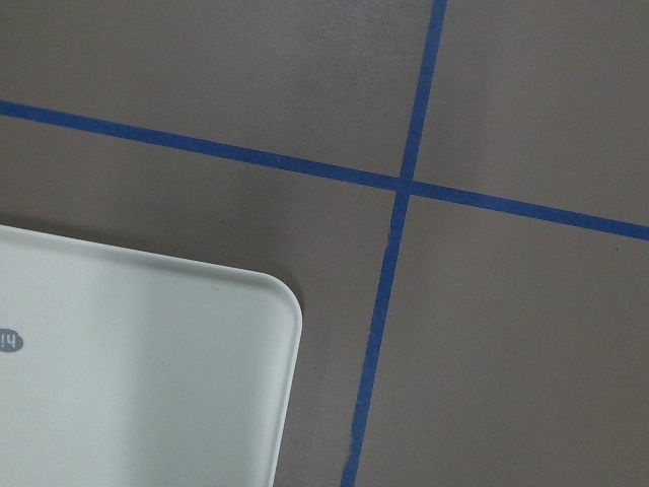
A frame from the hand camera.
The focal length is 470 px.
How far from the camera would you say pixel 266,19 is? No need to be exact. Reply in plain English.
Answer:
Close to 34 cm.
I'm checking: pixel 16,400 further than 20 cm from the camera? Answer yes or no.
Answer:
yes
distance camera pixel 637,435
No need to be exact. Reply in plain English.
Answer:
Around 35 cm.
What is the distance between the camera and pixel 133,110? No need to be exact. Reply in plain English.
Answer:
Close to 34 cm.
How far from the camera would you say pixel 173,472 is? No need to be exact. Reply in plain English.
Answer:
Around 33 cm.
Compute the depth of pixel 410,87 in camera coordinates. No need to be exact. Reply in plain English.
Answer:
Pixel 410,87 sits about 34 cm away.
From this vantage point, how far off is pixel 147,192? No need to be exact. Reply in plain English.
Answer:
It's roughly 34 cm from the lens.
